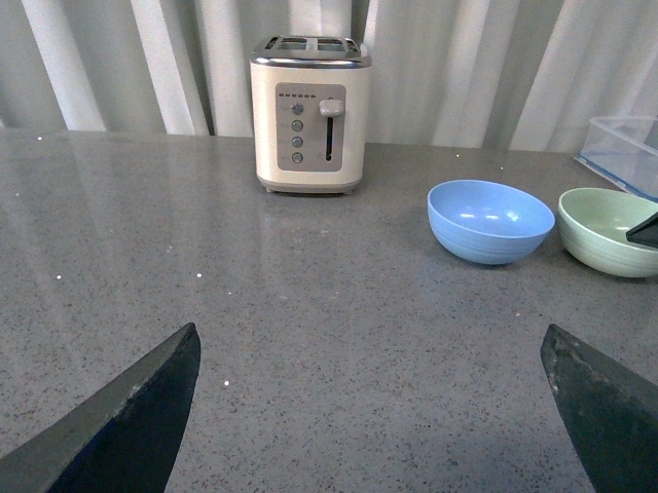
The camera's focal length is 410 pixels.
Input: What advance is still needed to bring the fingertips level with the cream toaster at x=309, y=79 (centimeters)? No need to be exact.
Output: around 44 centimetres
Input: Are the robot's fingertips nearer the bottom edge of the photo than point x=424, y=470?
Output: no
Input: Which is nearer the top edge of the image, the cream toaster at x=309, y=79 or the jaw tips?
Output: the cream toaster at x=309, y=79
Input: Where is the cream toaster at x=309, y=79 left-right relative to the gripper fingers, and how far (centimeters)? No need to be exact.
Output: 3 centimetres left
